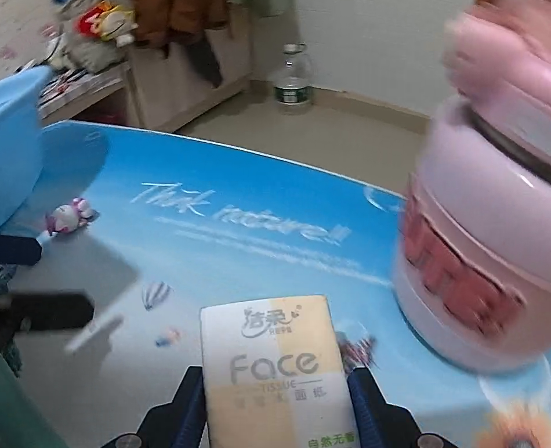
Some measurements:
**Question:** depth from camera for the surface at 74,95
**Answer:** approximately 94.2 centimeters

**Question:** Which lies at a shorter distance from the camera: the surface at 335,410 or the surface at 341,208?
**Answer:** the surface at 335,410

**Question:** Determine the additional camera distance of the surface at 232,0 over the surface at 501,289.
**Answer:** approximately 101.8 centimeters

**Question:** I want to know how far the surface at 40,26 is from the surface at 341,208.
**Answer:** approximately 150.6 centimeters

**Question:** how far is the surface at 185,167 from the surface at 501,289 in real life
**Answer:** approximately 23.8 centimeters

